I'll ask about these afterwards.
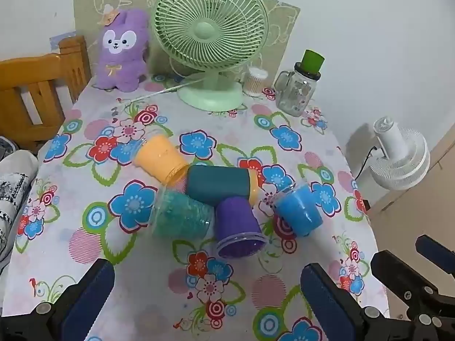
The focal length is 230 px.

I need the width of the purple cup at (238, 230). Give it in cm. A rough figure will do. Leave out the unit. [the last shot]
6

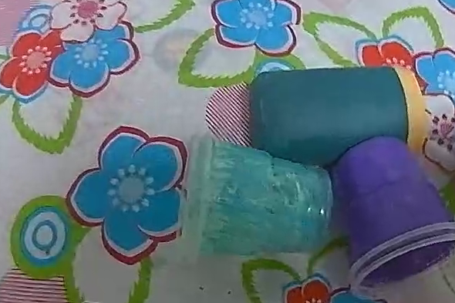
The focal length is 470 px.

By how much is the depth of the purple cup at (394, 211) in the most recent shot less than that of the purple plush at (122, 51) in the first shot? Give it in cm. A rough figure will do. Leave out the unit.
18

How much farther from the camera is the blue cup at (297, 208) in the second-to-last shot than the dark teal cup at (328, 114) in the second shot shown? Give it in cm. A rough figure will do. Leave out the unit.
5

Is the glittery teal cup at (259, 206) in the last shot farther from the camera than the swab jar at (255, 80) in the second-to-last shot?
no

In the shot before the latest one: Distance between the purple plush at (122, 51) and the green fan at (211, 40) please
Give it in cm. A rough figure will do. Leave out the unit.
25

